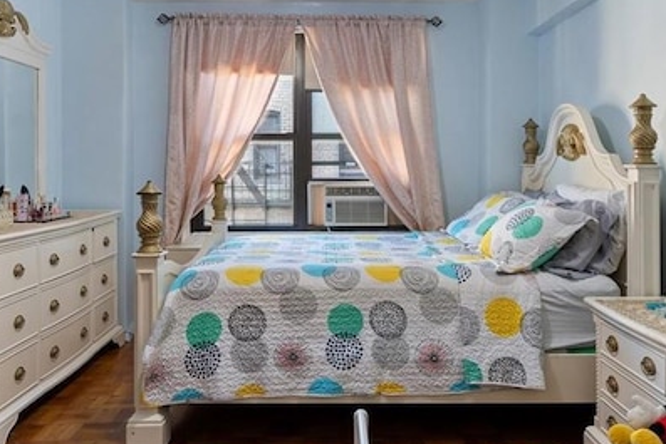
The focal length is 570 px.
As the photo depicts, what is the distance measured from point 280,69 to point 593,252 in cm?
244

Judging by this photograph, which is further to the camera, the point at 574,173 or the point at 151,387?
the point at 574,173

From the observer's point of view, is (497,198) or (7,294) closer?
(7,294)

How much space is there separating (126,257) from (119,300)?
30 cm

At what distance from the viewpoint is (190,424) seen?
2704 millimetres

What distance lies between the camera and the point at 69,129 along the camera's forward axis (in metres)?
3.89

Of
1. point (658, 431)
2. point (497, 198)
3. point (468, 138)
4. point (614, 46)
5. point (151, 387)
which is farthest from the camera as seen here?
point (468, 138)

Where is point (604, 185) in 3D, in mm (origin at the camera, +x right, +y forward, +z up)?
(1318, 2758, 183)

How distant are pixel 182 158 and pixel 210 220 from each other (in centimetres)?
52

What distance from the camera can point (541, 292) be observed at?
7.91ft

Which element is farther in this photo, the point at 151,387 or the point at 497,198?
the point at 497,198

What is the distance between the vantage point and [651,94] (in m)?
2.54

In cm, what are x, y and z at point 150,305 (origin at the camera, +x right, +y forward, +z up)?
(-76, 242, -34)

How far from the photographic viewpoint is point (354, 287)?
94.8 inches

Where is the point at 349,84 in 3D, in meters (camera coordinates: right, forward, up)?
(0.12, 3.97, 0.97)

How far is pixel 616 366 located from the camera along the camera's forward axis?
2113mm

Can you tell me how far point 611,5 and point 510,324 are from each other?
69.4 inches

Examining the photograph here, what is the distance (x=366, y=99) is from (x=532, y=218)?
181 cm

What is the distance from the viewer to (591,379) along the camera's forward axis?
244 centimetres

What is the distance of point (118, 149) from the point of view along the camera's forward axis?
3.89 metres

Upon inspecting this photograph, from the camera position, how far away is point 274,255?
9.15 ft

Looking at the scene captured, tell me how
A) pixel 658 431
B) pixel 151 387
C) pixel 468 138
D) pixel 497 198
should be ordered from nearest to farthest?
pixel 658 431, pixel 151 387, pixel 497 198, pixel 468 138

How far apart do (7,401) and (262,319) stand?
4.01 feet
